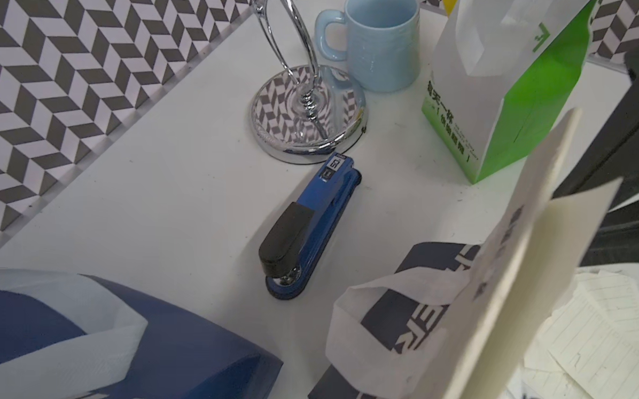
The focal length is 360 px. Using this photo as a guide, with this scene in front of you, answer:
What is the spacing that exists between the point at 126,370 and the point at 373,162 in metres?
0.31

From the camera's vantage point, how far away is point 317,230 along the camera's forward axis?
0.38 meters

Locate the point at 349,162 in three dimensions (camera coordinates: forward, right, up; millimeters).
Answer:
(398, 38, 37)

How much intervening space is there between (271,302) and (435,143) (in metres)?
0.26

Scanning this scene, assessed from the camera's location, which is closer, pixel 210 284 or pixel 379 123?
pixel 210 284

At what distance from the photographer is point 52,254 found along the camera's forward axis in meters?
0.45

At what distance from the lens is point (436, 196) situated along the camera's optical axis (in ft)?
1.30

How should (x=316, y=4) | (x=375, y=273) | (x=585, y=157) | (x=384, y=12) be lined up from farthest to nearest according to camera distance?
(x=316, y=4), (x=384, y=12), (x=375, y=273), (x=585, y=157)

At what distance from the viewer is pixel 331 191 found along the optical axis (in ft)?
1.24

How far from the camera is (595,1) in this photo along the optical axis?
0.769 ft

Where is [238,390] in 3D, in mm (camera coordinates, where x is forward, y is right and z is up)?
(244, -50, -117)

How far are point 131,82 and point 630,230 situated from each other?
1.846 feet

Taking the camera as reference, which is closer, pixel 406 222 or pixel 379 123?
pixel 406 222

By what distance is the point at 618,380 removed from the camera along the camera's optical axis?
27.0cm

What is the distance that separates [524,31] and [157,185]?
0.42 metres

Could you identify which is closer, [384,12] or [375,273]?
[375,273]

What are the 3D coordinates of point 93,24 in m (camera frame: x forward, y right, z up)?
(0.466, -0.251, 0.187)

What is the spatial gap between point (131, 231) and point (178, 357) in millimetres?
262

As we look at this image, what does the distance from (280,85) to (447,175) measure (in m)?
0.24

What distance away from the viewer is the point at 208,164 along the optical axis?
475 millimetres

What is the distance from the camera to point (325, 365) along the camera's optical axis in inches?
12.90

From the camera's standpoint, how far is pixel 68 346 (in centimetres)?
18.9

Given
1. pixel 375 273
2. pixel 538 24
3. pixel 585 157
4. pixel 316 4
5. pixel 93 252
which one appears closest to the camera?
pixel 585 157
